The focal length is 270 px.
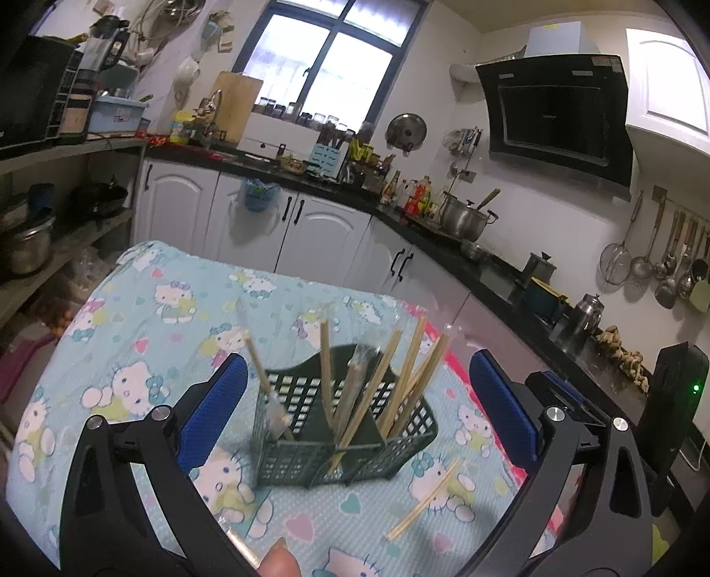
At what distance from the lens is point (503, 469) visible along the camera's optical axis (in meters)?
0.333

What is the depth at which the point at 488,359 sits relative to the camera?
9.8 cm

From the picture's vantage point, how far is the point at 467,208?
1.145 metres

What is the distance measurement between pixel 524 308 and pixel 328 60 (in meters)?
2.015

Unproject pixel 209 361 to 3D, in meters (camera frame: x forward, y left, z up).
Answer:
(0.349, 0.212, -0.115)

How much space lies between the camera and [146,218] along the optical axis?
107.5 cm

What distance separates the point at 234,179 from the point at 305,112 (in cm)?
89.2

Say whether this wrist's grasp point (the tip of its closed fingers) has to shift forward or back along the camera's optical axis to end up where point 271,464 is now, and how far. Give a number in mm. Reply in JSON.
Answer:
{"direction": "forward", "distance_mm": 70}

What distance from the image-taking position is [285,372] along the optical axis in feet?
0.800

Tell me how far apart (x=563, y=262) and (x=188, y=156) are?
70.15 inches

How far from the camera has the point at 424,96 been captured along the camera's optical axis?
1.690 m

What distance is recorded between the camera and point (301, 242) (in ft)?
4.627

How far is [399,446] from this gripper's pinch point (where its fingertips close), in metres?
0.181

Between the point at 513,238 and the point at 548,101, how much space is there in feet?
2.419

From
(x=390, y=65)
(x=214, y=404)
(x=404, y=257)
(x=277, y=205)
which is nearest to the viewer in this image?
(x=214, y=404)

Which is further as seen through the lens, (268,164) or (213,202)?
(268,164)

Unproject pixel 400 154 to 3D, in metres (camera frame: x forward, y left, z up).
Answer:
(1.860, -0.345, 0.957)

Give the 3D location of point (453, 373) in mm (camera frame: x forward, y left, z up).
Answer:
(550, -216, -197)

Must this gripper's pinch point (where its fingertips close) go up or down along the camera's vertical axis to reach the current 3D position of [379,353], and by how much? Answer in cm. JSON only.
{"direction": "down", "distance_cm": 3.6}

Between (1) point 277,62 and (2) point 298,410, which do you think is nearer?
(2) point 298,410

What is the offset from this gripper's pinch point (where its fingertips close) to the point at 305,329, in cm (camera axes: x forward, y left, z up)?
(38.7, 9.3, -5.5)

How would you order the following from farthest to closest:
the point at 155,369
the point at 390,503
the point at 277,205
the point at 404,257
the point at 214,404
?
the point at 277,205 → the point at 404,257 → the point at 155,369 → the point at 390,503 → the point at 214,404

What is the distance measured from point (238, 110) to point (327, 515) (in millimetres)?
1937

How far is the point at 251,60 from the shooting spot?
1.367 meters

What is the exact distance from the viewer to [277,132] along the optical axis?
1.576m

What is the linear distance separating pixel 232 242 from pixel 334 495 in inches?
51.16

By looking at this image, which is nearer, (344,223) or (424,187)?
(344,223)
